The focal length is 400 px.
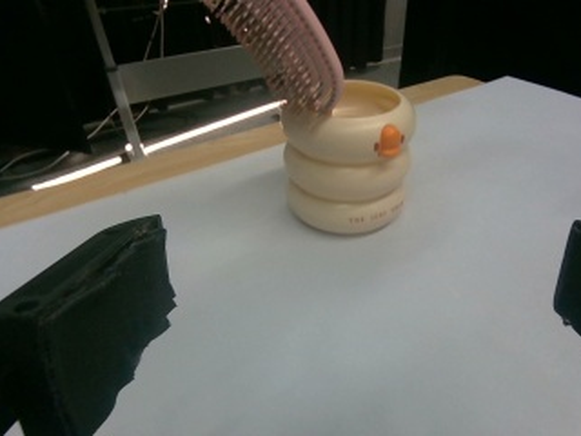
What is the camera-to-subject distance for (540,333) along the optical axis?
23.3 centimetres

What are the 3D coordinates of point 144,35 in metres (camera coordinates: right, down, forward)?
(-0.605, -0.762, 1.696)

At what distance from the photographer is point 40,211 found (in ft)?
1.318

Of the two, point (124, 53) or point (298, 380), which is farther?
point (124, 53)

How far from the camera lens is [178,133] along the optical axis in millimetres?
1942

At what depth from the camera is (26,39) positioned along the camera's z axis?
1.370 m

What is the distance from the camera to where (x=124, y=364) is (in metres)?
0.074

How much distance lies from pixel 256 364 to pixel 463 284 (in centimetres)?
15.2

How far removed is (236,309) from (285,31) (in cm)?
17.5

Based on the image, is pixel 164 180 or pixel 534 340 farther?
pixel 164 180

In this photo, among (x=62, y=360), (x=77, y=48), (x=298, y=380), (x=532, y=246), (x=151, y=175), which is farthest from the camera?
(x=77, y=48)

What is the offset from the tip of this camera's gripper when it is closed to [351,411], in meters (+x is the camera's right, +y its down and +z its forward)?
(0.012, 0.100, 0.094)

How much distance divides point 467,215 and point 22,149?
2044 mm

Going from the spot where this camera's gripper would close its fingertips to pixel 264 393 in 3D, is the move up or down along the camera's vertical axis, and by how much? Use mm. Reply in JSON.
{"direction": "down", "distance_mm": 94}

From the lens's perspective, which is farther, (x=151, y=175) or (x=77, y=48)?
(x=77, y=48)

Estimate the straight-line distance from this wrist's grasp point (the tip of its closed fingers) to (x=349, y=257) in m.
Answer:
0.193

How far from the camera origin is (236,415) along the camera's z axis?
0.683ft

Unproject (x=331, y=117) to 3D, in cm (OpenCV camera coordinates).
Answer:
(2.8, -6.9, 26.8)

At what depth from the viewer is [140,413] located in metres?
0.213

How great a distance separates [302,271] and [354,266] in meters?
0.039

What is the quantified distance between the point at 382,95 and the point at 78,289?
295mm

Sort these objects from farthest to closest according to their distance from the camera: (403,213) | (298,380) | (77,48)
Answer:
(77,48), (403,213), (298,380)

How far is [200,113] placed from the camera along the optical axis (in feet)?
6.970

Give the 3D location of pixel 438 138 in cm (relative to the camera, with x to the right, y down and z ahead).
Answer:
(17.4, -9.3, 45.0)

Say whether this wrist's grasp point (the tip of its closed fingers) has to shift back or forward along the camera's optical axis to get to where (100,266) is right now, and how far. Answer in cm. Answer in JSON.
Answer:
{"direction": "back", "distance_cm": 3.9}

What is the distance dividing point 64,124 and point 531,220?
1.649 metres

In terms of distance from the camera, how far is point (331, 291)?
0.273m
